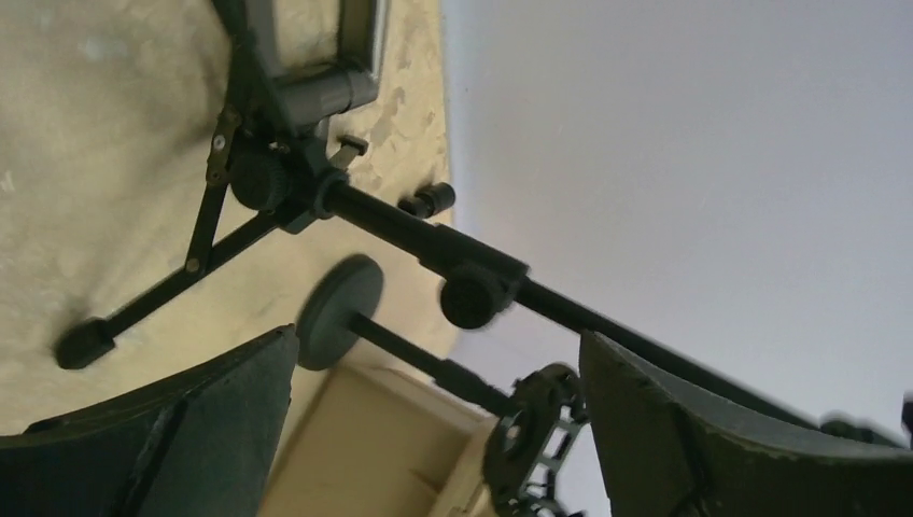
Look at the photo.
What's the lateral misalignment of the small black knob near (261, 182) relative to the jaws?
Best guess: 6.7 centimetres left.
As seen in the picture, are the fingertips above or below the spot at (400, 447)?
The fingertips appear above the spot at (400, 447) in the picture.
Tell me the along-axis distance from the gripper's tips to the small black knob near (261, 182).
About 5.6 centimetres, forward only.
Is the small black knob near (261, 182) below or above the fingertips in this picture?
In the picture, the small black knob near (261, 182) is above the fingertips.
